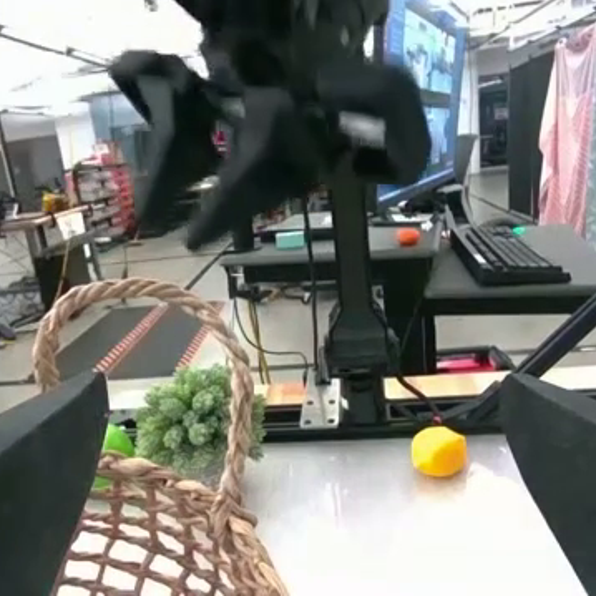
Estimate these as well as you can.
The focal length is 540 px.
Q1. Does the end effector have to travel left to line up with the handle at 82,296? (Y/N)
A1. Y.

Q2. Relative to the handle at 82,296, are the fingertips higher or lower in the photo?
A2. Lower.

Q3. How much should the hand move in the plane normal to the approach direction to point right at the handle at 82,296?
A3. Left 103 mm / down 38 mm.

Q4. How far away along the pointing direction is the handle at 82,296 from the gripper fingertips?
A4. 169 mm.

